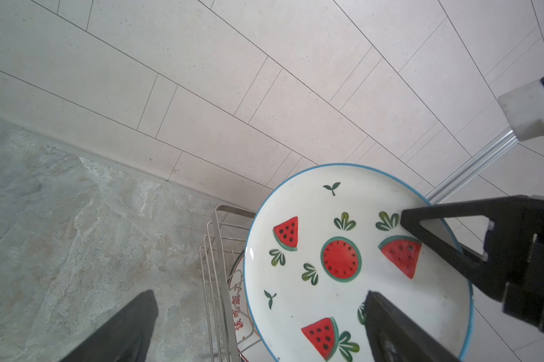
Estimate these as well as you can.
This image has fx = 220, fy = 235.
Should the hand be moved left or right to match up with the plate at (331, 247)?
right
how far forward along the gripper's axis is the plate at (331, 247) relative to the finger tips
12.0 cm
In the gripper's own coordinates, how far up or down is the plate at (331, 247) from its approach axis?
down: 8.5 cm
